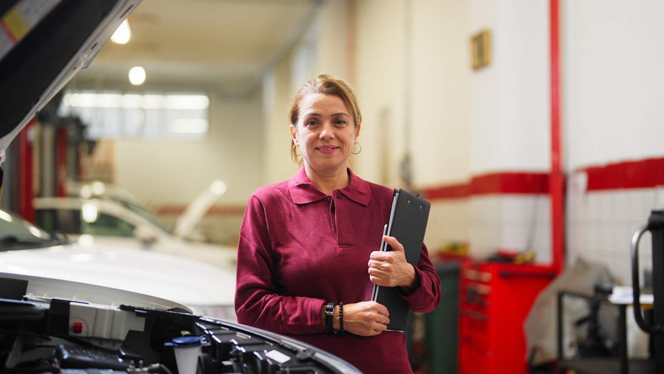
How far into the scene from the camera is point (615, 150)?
3.28 meters

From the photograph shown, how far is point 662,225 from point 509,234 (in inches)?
70.9

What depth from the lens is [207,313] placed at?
9.14ft

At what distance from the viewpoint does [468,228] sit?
15.1 feet

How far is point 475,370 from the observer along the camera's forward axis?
3.72 meters

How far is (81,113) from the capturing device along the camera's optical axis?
510 inches

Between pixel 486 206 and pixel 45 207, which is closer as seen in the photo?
pixel 486 206

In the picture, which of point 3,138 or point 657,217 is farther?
point 657,217

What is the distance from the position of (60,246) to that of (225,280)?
36.8 inches

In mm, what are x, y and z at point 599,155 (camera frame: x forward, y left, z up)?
(3433, -1650, 195)

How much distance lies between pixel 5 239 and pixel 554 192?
131 inches

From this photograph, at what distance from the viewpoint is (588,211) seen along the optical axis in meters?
3.48

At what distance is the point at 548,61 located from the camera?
12.9 feet

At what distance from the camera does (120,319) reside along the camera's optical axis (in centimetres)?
136

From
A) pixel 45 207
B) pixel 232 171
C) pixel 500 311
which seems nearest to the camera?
pixel 500 311

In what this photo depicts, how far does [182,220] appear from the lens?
5813mm

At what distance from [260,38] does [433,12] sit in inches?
222

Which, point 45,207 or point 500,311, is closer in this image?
point 500,311

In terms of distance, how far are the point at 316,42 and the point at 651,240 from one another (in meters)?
6.99

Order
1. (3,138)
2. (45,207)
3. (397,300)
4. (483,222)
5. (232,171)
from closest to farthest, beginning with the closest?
(3,138)
(397,300)
(483,222)
(45,207)
(232,171)

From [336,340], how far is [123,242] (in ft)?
12.7

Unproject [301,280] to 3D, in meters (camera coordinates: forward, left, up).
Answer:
(1.31, 0.07, -0.22)

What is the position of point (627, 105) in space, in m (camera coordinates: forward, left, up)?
(3.16, -1.68, 0.46)
